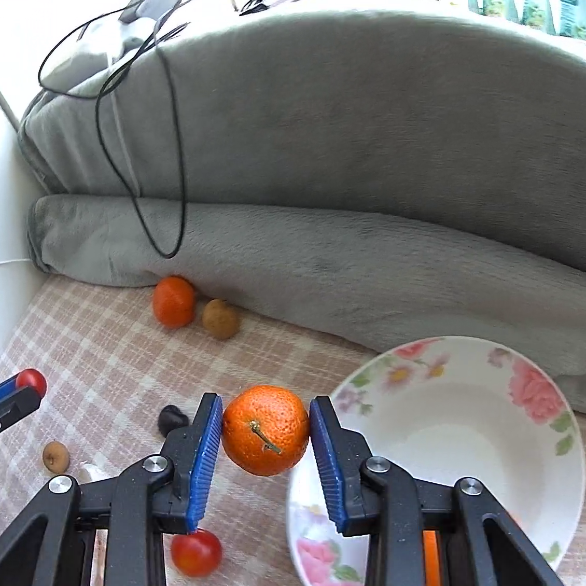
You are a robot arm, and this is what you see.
deeper object, the tangerine seen at 267,420 vs the floral bowl:
the floral bowl
the small brown fruit seen at 221,319 width:
3.1 cm
deeper object, the small brown fruit seen at 221,319 vs the grey blanket seen at 477,127:
the small brown fruit
spatial distance the grey blanket seen at 477,127 to the small brown fruit seen at 221,319:
20.6 cm
